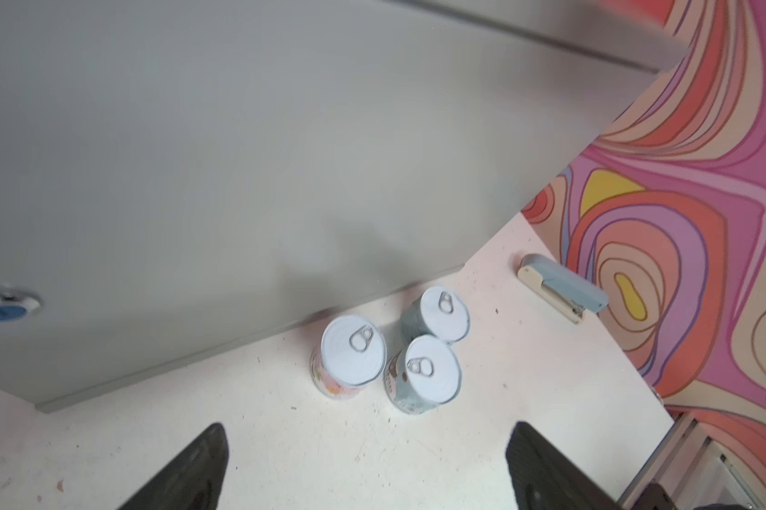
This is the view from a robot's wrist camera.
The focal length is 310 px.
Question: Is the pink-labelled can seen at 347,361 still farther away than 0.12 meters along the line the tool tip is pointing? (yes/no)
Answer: yes

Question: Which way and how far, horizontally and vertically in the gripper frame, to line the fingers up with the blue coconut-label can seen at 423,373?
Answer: right: 6.7 centimeters and down: 16.7 centimeters

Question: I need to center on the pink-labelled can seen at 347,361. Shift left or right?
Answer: left

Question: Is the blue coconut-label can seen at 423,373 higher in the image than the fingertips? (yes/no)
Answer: yes

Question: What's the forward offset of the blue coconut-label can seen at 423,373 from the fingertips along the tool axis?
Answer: 19.9 centimeters

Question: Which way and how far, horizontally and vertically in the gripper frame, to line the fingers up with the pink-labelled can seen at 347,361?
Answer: left: 1.8 centimeters and down: 13.9 centimeters

